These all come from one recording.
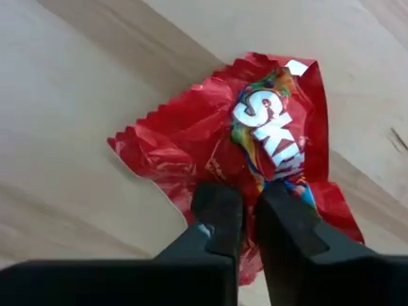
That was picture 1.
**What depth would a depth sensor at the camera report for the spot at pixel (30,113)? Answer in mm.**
103 mm

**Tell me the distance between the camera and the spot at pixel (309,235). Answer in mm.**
66 mm

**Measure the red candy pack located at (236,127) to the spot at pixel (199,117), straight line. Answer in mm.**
12 mm

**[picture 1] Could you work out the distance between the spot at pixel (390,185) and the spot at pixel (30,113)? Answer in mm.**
136 mm

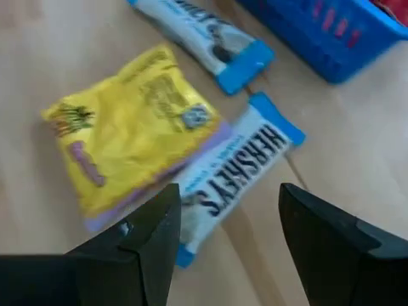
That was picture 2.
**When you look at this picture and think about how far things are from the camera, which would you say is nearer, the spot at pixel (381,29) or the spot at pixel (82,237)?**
the spot at pixel (381,29)

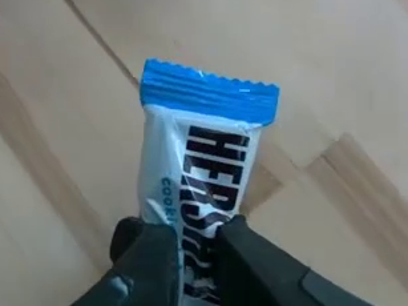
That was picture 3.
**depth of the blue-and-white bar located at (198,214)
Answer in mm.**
97 mm

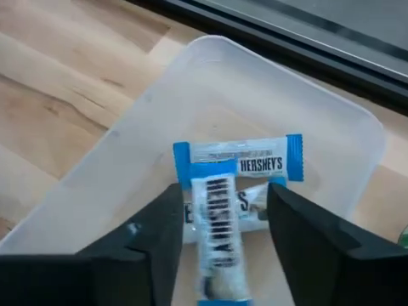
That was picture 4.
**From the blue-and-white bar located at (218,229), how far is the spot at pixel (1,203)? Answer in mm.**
165 mm

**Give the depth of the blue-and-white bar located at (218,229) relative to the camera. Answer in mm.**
167 mm

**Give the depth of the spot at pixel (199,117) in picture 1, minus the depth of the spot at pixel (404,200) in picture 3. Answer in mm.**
-41 mm

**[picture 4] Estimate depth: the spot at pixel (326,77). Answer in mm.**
237 mm

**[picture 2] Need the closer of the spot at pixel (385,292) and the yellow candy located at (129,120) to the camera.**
the spot at pixel (385,292)

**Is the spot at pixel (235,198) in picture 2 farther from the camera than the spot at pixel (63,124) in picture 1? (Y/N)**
Y

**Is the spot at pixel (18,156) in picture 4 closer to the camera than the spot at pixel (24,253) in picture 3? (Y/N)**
N

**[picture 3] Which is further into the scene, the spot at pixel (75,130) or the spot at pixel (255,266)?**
the spot at pixel (75,130)

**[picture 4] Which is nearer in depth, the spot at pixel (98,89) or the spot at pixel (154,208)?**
the spot at pixel (154,208)

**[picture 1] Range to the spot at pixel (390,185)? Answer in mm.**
120 mm

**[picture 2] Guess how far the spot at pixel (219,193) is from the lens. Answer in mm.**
124 mm

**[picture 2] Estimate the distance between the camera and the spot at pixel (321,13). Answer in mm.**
119 mm

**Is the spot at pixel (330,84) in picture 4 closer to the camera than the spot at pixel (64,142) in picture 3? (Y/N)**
N

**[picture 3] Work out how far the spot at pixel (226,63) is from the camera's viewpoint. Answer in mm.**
144 mm

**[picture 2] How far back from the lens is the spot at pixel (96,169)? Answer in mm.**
121 mm

